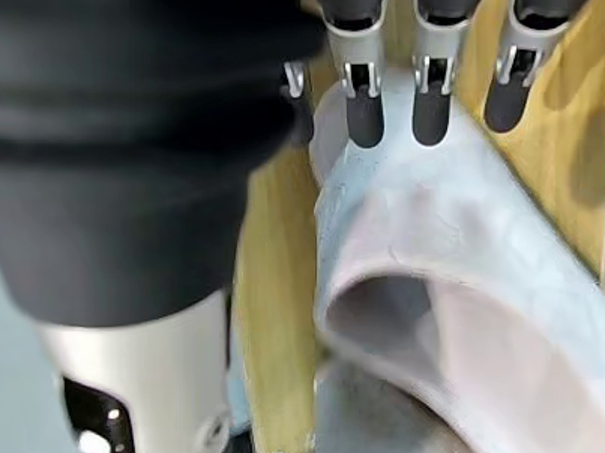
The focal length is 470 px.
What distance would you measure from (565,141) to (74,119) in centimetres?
18.4

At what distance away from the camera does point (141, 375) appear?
6.2 cm

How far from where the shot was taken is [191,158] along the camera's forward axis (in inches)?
1.99

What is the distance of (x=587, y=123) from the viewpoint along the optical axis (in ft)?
0.559

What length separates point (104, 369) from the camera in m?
0.061

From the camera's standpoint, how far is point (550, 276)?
140mm

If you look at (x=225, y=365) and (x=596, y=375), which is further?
(x=596, y=375)

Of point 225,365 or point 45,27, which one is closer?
point 45,27

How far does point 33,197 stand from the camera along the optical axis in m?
0.049

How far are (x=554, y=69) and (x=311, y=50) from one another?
0.492 feet

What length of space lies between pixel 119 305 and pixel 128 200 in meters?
0.014

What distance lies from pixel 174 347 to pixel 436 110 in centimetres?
11.6

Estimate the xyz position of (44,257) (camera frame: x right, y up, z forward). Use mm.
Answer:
(-28, -3, 54)

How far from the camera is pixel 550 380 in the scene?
142 millimetres

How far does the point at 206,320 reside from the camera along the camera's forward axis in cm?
6.4

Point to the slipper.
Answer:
(514, 348)

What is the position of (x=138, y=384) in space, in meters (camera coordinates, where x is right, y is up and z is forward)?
(-0.021, -0.021, 0.063)

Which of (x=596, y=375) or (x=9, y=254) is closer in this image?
(x=9, y=254)
